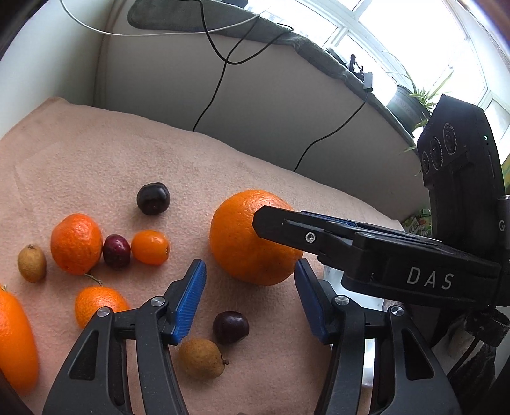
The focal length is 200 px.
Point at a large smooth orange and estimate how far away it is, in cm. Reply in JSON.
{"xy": [254, 260], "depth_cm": 12.1}
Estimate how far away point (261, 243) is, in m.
0.120
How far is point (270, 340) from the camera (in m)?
0.130
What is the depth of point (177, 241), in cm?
14.6
